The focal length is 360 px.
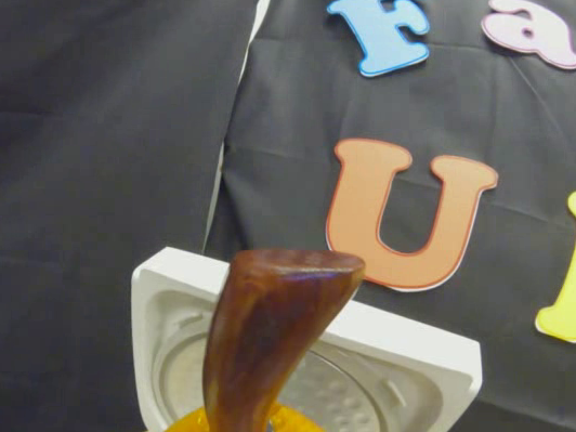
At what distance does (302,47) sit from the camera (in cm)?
68.9

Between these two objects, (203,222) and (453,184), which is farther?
(203,222)

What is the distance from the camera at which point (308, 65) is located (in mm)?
684

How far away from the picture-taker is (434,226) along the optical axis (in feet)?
1.926

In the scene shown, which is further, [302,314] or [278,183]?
[278,183]

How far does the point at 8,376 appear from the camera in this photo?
2.031 ft

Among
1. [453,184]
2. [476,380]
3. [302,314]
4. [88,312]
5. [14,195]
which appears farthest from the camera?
[88,312]

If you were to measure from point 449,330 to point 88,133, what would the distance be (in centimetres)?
97.9

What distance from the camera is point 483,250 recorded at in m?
0.550

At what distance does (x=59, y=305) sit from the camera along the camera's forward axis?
0.766 meters

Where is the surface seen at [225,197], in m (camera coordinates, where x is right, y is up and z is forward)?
(-0.132, 0.046, 0.740)

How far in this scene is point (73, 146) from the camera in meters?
0.769

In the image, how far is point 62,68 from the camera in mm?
707

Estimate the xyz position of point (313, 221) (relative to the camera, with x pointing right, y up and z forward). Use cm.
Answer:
(4.8, -1.1, 65.5)

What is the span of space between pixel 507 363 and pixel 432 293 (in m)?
0.212

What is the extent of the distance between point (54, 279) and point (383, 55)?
1.002 m

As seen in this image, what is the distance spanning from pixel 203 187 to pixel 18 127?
20.51 inches
